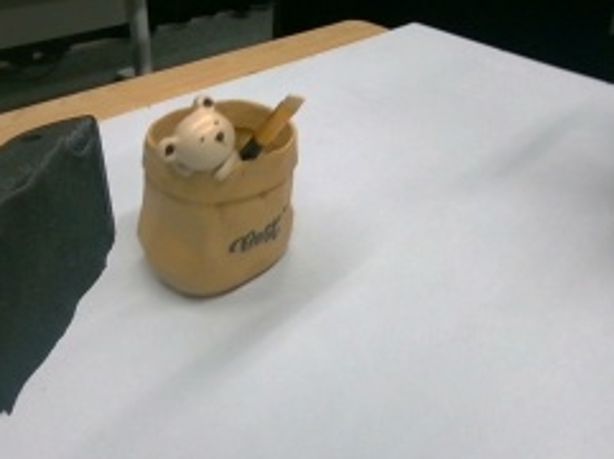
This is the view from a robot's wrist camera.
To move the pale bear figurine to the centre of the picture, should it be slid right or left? right
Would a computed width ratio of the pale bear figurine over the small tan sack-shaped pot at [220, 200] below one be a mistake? no
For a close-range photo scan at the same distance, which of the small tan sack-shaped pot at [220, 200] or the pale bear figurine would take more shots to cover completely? the small tan sack-shaped pot
